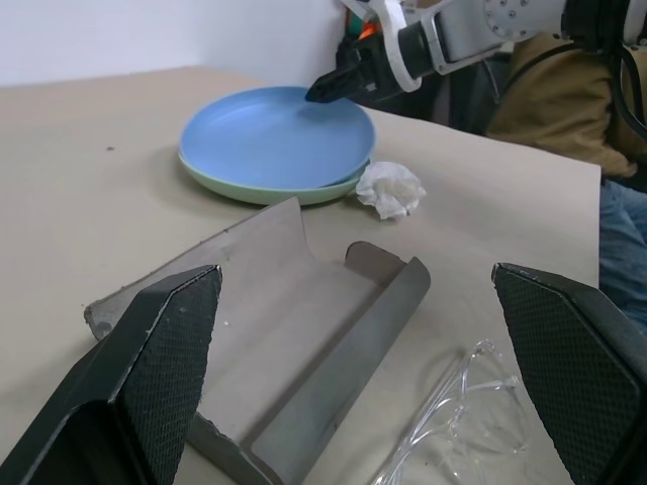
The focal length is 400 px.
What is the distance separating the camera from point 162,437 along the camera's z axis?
6.6 cm

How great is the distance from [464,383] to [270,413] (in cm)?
9.8

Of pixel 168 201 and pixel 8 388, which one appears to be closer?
pixel 8 388

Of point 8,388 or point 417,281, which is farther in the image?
point 417,281

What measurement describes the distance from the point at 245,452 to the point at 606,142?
1006mm

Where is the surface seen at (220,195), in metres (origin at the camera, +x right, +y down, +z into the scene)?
(-0.088, -0.042, 0.342)

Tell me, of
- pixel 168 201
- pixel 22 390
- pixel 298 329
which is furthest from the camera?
pixel 168 201

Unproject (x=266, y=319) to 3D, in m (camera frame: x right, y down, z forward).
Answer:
(-0.031, 0.042, 0.221)

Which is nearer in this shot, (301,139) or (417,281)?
(417,281)

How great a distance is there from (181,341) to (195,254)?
4.92 inches

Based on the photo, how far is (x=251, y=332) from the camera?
0.692ft

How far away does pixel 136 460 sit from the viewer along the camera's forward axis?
6.0cm

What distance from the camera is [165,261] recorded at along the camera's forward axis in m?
0.26

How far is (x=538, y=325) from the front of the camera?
0.08 m

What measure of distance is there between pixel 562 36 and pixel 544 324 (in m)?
0.29

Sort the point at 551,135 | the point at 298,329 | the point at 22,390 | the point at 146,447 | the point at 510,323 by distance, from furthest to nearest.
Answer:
the point at 551,135
the point at 298,329
the point at 22,390
the point at 510,323
the point at 146,447

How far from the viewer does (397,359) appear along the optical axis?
211mm

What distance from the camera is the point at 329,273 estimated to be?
262 millimetres

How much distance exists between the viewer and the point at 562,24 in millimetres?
269

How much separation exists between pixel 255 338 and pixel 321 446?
74mm

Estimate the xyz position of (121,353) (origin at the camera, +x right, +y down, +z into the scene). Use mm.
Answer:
(-31, 17, 61)

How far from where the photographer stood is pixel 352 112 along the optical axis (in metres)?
0.40

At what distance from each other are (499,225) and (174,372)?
340 mm
